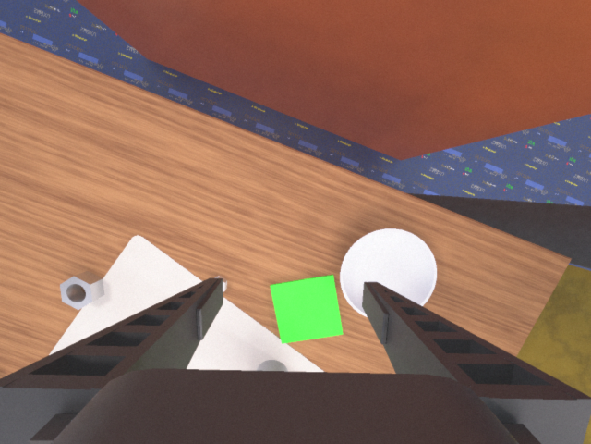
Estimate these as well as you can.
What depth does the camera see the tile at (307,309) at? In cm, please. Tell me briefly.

The estimated depth of the tile at (307,309) from the camera is 33.2 centimeters.

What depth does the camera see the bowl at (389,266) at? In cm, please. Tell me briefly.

The estimated depth of the bowl at (389,266) from the camera is 32.3 centimeters.

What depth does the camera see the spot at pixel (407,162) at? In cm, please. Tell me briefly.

The estimated depth of the spot at pixel (407,162) from the camera is 108.8 centimeters.

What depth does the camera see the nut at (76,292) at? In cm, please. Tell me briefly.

The estimated depth of the nut at (76,292) from the camera is 32.8 centimeters.

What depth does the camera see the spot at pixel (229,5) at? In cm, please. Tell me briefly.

The estimated depth of the spot at pixel (229,5) from the camera is 45.8 centimeters.

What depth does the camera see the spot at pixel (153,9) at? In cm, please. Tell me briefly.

The estimated depth of the spot at pixel (153,9) from the camera is 59.0 centimeters.

